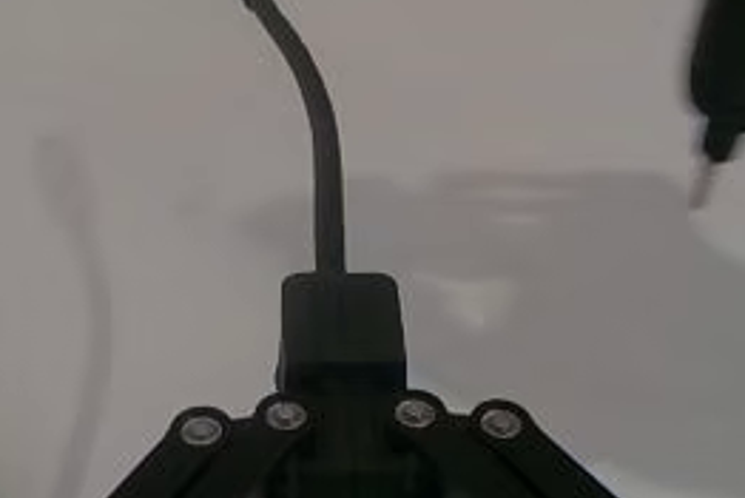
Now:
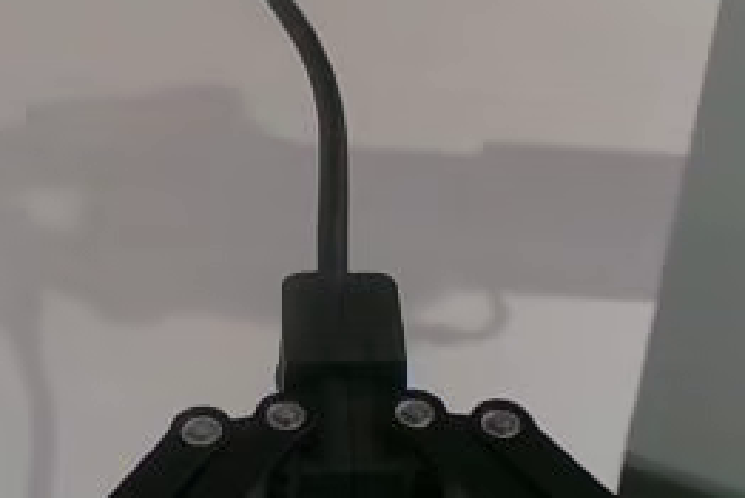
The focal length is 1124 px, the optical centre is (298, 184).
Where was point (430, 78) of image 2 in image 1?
out of view
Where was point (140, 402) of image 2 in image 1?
out of view
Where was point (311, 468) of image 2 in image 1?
on the gripper
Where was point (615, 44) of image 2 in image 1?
out of view
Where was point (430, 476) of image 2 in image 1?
on the gripper
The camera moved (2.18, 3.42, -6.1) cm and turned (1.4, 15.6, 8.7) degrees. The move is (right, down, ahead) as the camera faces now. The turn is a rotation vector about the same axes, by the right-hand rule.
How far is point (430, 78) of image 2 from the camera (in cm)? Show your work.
Match in image 1: out of view, so can't triangulate
Depth by eye ~ 44.6 cm
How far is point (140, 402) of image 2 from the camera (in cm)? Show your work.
Match in image 1: out of view, so can't triangulate
Depth by eye ~ 32.0 cm
